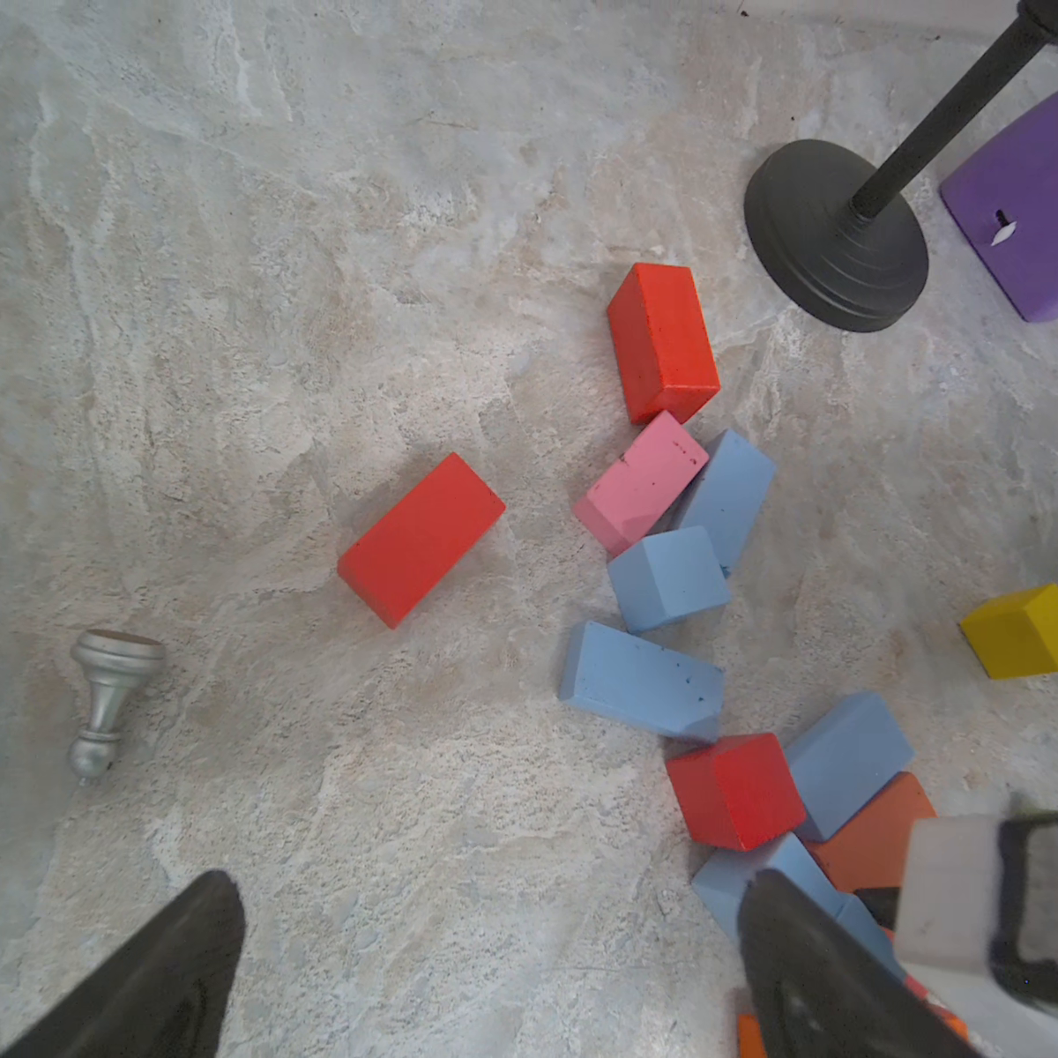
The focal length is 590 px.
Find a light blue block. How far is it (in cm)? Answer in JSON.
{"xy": [668, 578], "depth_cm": 21.5}
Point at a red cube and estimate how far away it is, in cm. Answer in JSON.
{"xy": [733, 780], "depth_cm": 19.9}
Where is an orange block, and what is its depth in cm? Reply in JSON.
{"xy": [662, 346], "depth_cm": 24.6}
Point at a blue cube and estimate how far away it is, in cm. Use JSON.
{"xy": [633, 681], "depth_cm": 21.5}
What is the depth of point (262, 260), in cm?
23.8
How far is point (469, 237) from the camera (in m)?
0.27
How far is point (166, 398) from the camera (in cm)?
21.2
